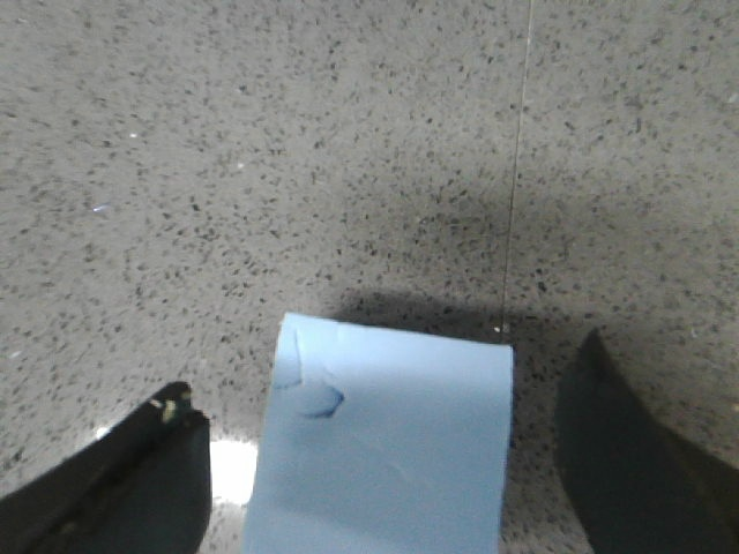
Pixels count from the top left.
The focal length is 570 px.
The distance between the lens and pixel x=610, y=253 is 209 millimetres.
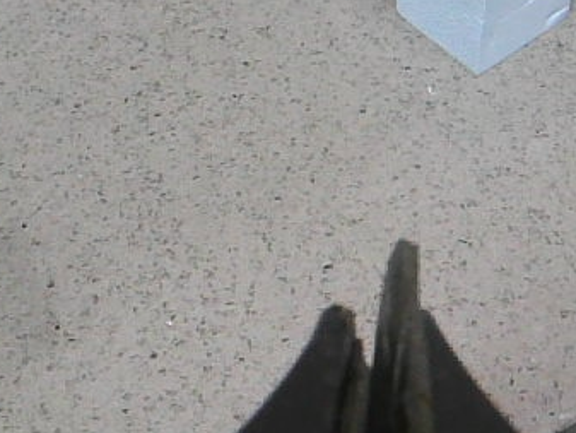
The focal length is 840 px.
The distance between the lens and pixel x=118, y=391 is 319 millimetres.
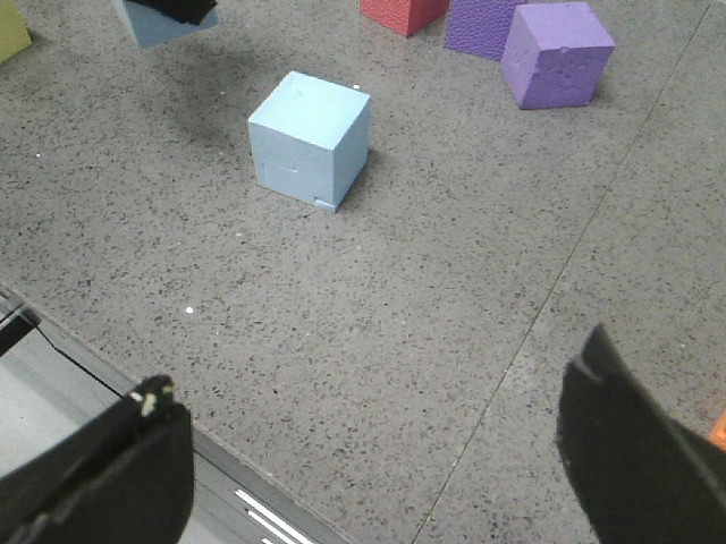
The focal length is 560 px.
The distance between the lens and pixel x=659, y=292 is 361 millimetres.
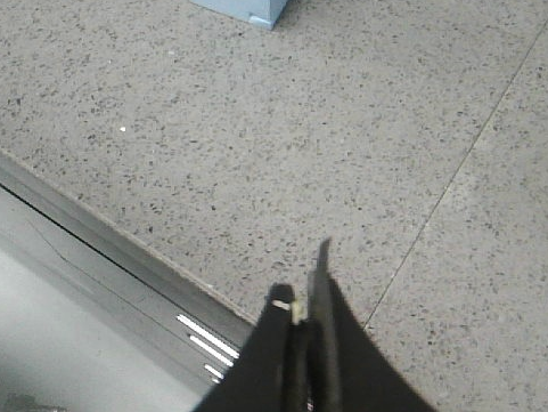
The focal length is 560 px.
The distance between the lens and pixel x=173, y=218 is 309 millimetres.
